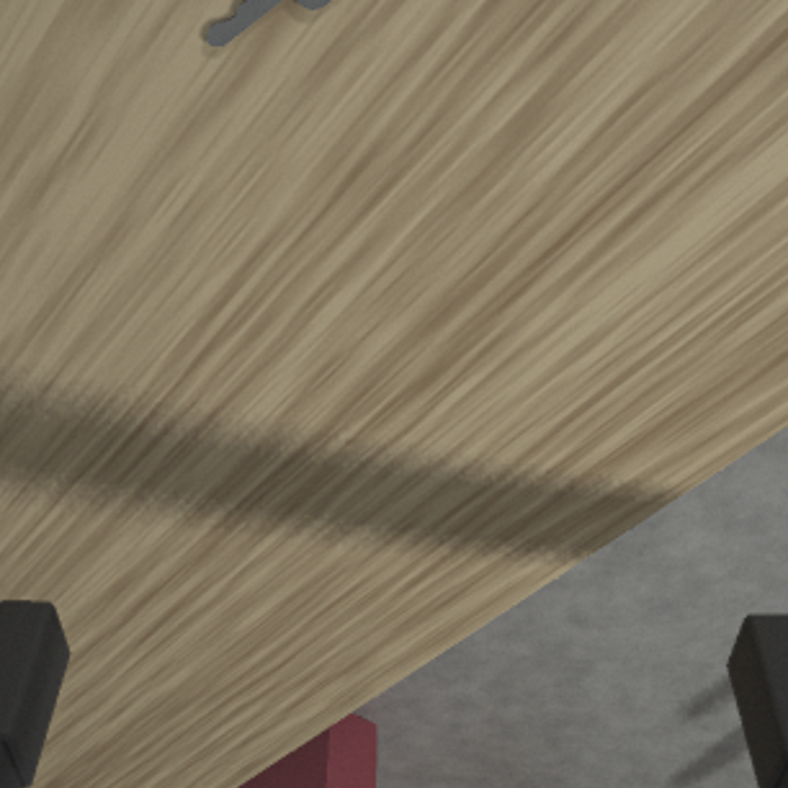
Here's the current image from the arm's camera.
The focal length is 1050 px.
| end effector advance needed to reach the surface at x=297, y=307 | 0.28 m |
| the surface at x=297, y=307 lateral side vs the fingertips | left |
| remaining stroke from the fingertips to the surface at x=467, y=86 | 0.28 m |
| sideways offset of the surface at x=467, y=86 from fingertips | 0.02 m right |
